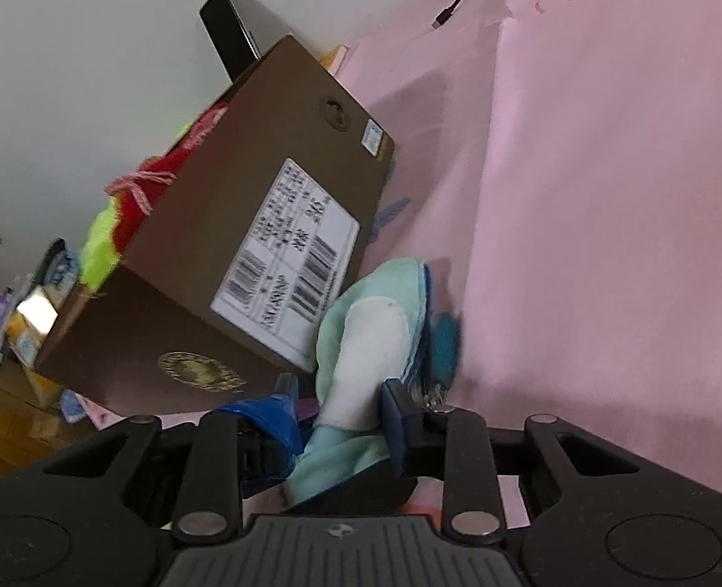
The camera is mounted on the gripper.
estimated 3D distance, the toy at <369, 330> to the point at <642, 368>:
88 mm.
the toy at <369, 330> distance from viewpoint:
152 mm.
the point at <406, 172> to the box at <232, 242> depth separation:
89 mm.
